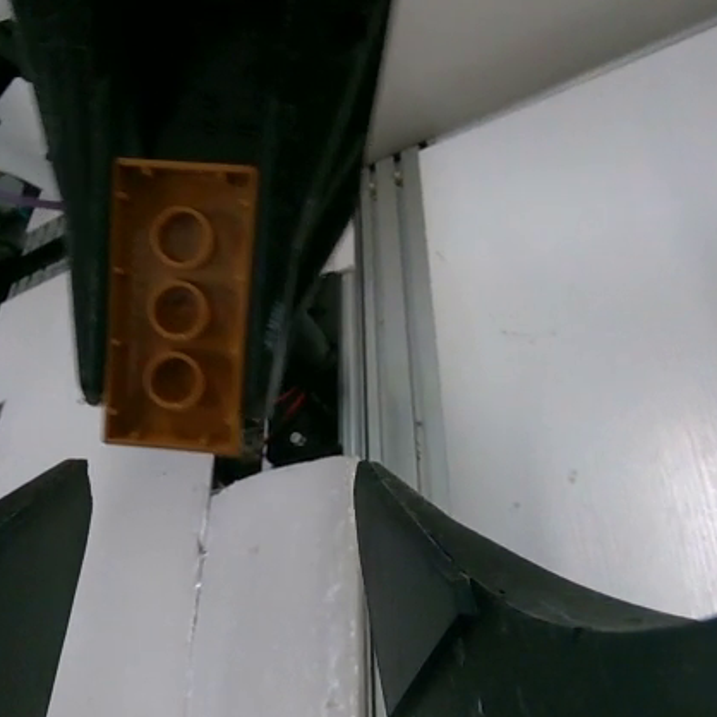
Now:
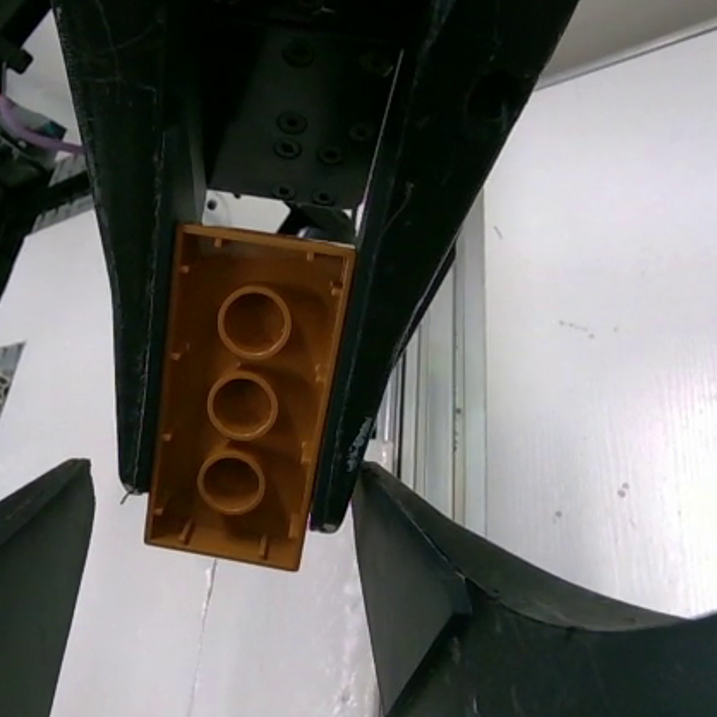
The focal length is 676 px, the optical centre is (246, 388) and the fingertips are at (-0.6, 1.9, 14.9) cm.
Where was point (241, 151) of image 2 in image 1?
[174, 135]
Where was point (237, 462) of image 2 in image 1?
[177, 360]
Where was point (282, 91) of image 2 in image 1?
[202, 82]
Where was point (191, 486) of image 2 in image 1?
[140, 388]
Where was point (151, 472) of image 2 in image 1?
[104, 373]
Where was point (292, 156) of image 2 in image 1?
[213, 131]
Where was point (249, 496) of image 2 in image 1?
[190, 391]
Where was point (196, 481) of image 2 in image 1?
[144, 381]
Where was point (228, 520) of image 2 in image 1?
[180, 421]
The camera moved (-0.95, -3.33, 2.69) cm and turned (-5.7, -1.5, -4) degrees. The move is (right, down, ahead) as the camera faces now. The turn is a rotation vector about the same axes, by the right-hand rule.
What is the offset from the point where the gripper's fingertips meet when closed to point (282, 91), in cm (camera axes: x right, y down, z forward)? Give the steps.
Match in image 1: (202, 82)
Lens distortion: small
Without the rotation = (202, 82) rotated by (5.7, 1.5, 4) degrees = (243, -5)
Shift in y = -5 - 91 = -96 px
Pixels from centre = -5 - 388 = -393 px
Depth = (focal length × move down - pixels from centre × move ahead) / shift = (676 × (-3.33) - (-393) × 2.69) / (-96) = (-2251.08 - (-1057.17)) / (-96) = -1193.91 / (-96) = 12.4 cm
Right of the camera = (x - centre x) × depth / focal length = (282 - 246) × 12.4 / 676 = 0.7 cm
Down from the camera = (y - centre y) × depth / focal length = (91 - 388) × 12.4 / 676 = -5.4 cm
From the fingertips = (right, down, depth) - fingertips = (0.7, -5.4, 12.4) - (-0.6, 1.9, 14.9) = (1.3, -7.3, -2.5) cm
Between the fingers? no
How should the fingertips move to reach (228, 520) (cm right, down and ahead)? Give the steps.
Match in image 1: (180, 421)
Lens distortion: small
Without the rotation = (180, 421) rotated by (5.7, 1.5, 4) degrees = (198, 350)
Shift in y = 350 - 520 = -170 px
Pixels from centre = 350 - 388 = -38 px
Depth = (focal length × move down - pixels from centre × move ahead) / shift = (676 × (-3.33) - (-38) × 2.69) / (-170) = (-2251.08 - (-102.22)) / (-170) = -2148.86 / (-170) = 12.6 cm
Right of the camera = (x - centre x) × depth / focal length = (228 - 246) × 12.6 / 676 = -0.3 cm
Down from the camera = (y - centre y) × depth / focal length = (520 - 388) × 12.6 / 676 = 2.5 cm
From the fingertips = (right, down, depth) - fingertips = (-0.3, 2.5, 12.6) - (-0.6, 1.9, 14.9) = (0.3, 0.6, -2.3) cm
Between the fingers? maybe
